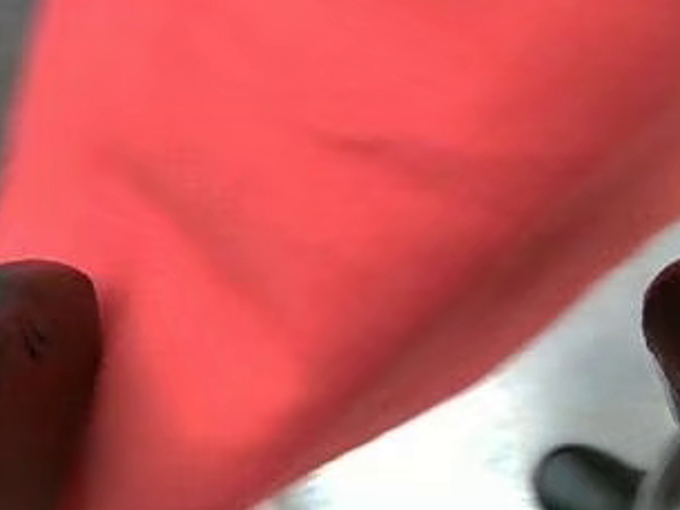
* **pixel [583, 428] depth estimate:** 627 mm
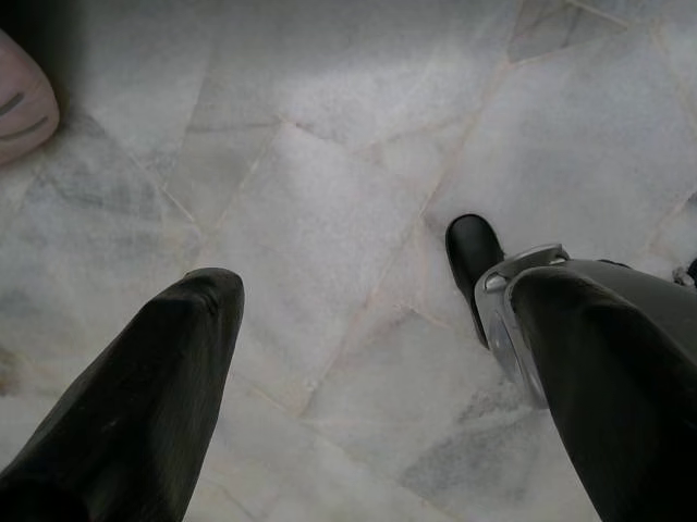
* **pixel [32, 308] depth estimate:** 738 mm
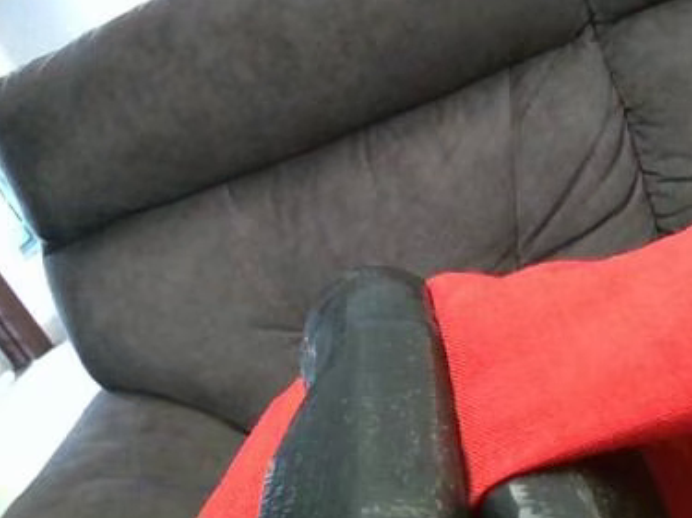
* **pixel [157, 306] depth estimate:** 818 mm
